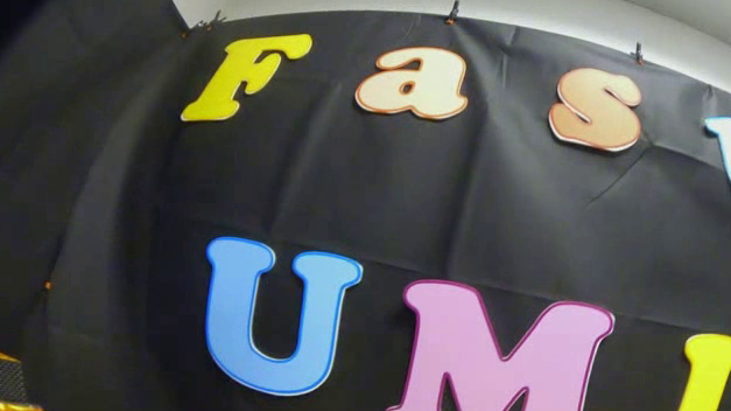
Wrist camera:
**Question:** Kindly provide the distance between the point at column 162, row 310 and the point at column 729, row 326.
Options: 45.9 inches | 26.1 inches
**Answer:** 45.9 inches

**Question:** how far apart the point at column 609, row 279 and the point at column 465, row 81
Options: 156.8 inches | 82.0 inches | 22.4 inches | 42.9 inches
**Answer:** 22.4 inches

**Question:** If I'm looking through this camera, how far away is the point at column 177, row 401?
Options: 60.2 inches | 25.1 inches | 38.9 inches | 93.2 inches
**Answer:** 25.1 inches

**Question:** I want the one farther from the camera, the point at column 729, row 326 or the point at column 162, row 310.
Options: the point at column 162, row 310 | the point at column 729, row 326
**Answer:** the point at column 162, row 310

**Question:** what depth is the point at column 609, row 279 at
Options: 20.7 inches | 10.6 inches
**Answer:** 20.7 inches

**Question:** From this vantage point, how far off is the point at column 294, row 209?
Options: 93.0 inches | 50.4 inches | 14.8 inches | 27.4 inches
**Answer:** 27.4 inches

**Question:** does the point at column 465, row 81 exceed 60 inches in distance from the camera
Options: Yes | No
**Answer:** No

